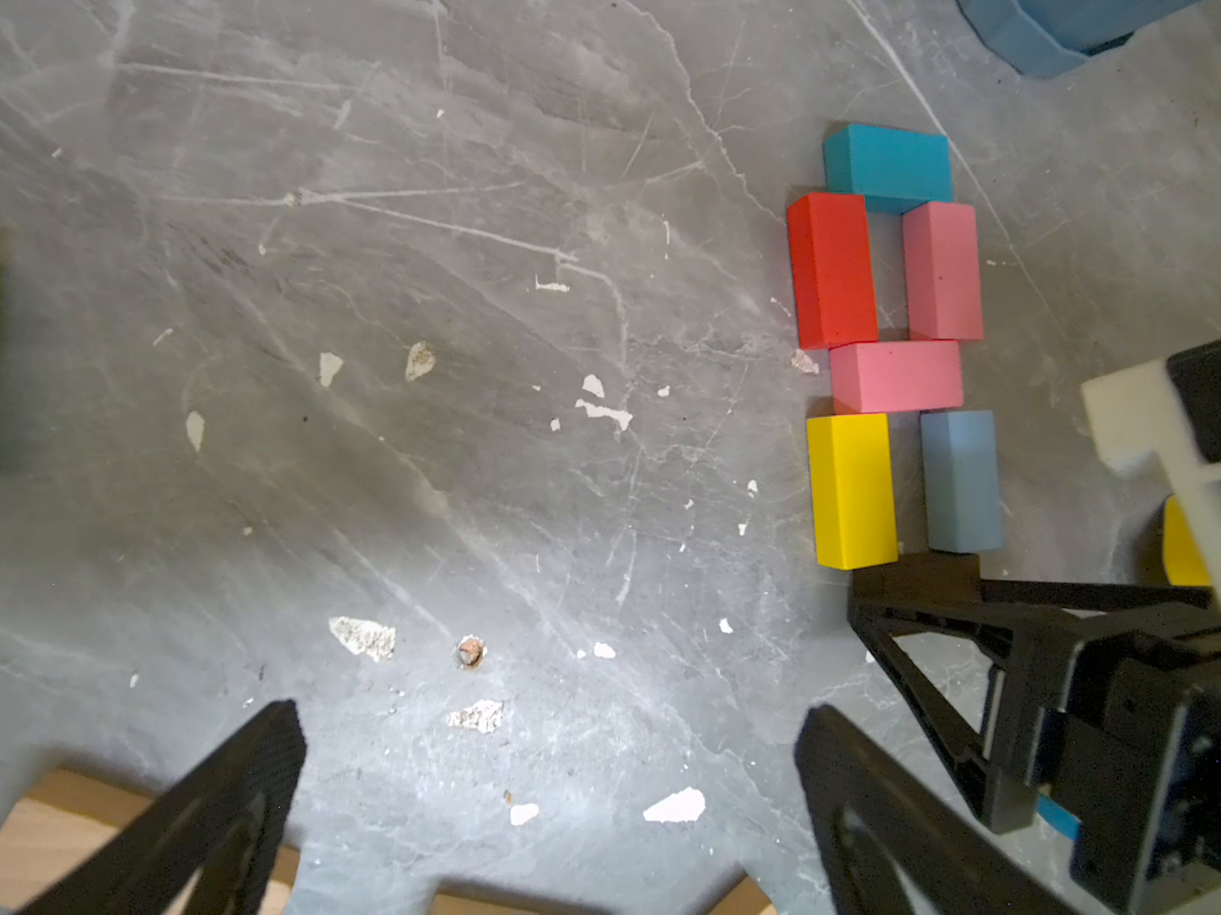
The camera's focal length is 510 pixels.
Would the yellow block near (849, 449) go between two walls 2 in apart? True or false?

true

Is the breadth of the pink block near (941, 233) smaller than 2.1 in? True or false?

true

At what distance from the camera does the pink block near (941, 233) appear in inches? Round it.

Depth: 9 in.

